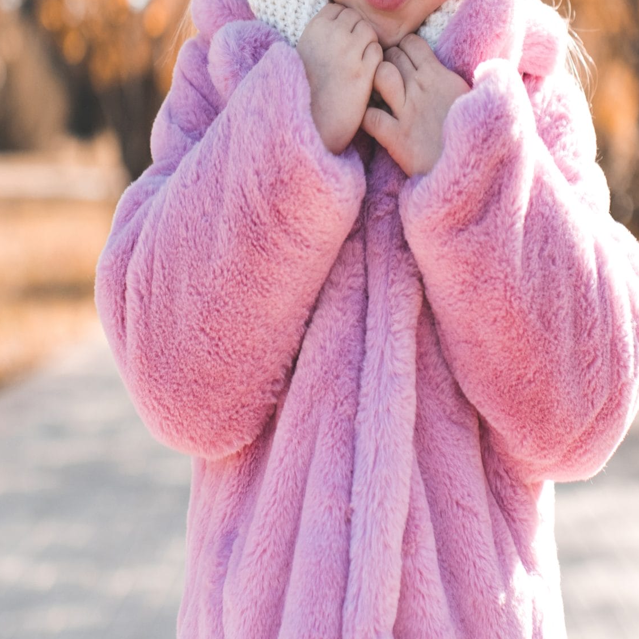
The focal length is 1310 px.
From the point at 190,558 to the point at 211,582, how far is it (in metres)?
0.10

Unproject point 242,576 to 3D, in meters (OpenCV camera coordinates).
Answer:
(-0.08, 0.27, 1.40)

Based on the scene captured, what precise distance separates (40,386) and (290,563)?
764 centimetres

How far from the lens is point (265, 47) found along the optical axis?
1461 mm

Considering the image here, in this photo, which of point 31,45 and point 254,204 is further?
point 31,45

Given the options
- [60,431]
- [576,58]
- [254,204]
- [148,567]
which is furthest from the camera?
[60,431]

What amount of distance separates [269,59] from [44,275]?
13.4m

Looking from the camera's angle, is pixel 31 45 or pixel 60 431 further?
pixel 31 45

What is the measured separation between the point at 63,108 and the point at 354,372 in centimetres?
4210

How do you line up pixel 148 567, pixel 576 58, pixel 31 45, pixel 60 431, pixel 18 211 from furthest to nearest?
pixel 31 45 > pixel 18 211 > pixel 60 431 > pixel 148 567 > pixel 576 58

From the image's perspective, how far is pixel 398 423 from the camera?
1359 millimetres

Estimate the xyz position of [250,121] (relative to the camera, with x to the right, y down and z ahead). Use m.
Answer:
(-0.07, -0.20, 1.34)

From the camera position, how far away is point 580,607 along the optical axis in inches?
190

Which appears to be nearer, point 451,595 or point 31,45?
point 451,595

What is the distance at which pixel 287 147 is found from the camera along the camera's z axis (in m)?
1.32

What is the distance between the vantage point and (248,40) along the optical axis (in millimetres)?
1463

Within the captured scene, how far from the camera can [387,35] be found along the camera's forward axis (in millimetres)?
1464

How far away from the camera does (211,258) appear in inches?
53.0

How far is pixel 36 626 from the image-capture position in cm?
464

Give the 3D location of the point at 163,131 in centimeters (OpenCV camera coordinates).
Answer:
(-18, -22, 152)

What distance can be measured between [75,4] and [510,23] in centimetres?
1180

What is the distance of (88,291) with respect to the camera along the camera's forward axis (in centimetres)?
1313

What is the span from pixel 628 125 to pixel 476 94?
19.5 m
